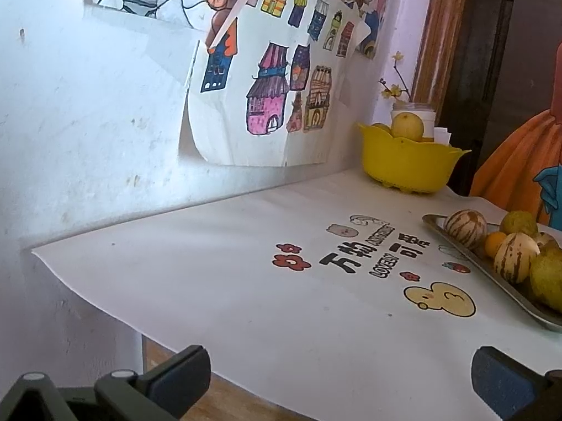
What is the maximum extent of the yellow bowl? Report lengths in mm.
166
